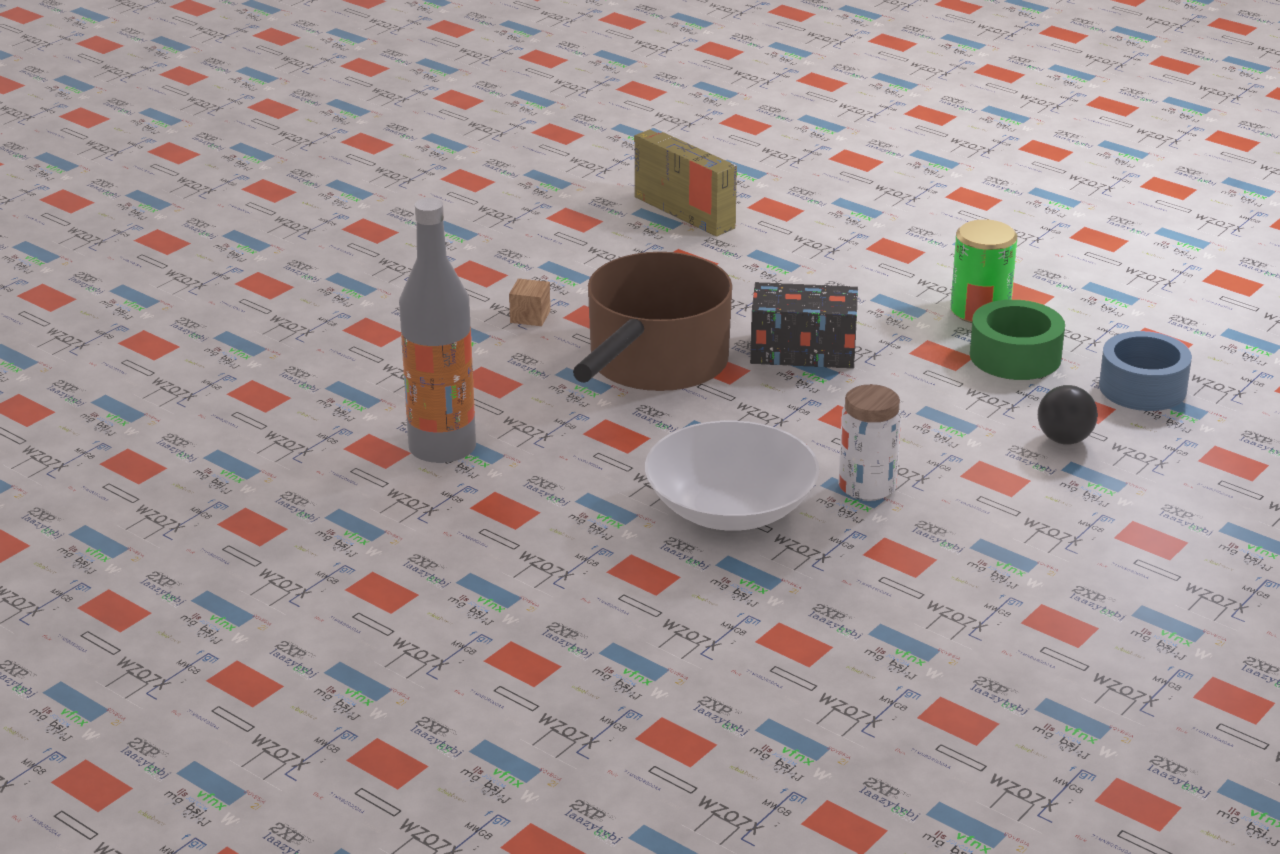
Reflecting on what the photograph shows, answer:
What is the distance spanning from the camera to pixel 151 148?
3.29 metres

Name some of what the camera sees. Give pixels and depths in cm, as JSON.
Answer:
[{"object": "pot", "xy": [658, 342], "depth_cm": 269.6}]

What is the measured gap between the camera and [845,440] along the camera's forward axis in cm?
250.9

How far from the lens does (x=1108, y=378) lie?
8.871ft

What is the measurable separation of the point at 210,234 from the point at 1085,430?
118.5 centimetres

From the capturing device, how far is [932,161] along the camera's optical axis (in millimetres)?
3251

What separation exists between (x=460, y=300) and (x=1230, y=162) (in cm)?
126.7

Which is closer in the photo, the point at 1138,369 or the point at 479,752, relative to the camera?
the point at 479,752

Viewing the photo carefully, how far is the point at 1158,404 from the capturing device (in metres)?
2.69

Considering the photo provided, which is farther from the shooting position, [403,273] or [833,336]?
[403,273]

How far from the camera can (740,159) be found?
3258 mm

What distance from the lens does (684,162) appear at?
10.016 ft

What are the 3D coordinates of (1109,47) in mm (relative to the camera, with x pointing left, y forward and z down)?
(-719, 3589, -581)

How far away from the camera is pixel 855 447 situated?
98.45 inches

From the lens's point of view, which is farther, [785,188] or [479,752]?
[785,188]

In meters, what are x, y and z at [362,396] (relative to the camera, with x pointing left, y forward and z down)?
(0.322, 2.724, -0.035)

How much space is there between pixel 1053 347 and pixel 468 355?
2.285ft

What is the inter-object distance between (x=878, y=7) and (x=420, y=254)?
1.46 m
